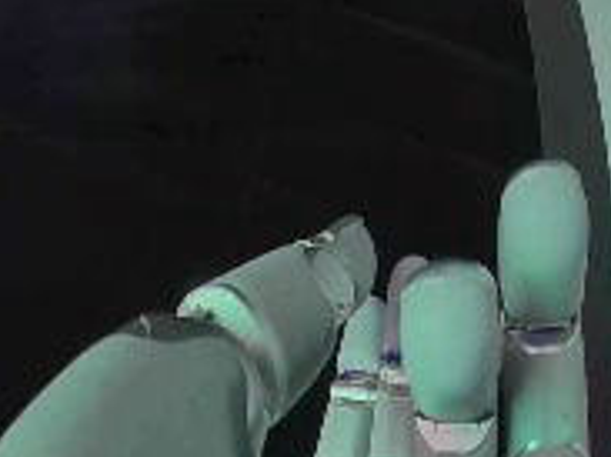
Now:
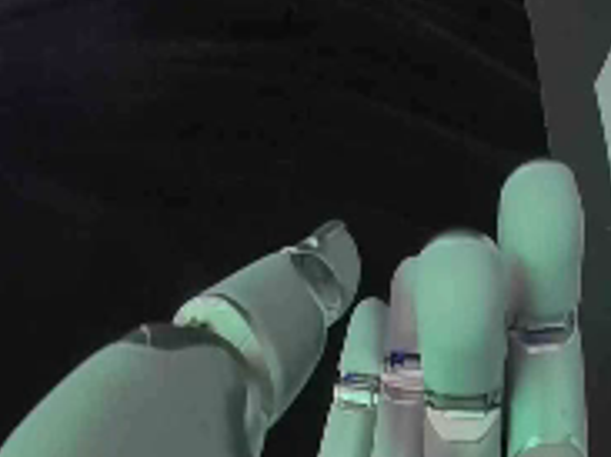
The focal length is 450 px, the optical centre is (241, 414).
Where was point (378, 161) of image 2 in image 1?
[363, 75]
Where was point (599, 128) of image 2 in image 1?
[579, 20]
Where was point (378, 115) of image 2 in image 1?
[361, 29]
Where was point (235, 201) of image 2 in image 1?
[220, 124]
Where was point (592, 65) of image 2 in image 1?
out of view
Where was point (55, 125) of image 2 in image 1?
[34, 68]
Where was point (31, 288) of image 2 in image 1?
[21, 231]
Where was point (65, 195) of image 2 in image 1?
[49, 135]
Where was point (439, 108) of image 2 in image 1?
[421, 20]
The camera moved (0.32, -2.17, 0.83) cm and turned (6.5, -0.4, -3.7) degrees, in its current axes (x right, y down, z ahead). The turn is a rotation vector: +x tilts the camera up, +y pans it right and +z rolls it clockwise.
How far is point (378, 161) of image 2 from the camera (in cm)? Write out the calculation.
Same point in image 1: (363, 75)
Lens distortion: too large to triangulate
Depth ≈ 68.2 cm
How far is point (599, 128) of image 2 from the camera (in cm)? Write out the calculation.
Same point in image 1: (579, 20)
Lens distortion: too large to triangulate
Depth ≈ 26.5 cm
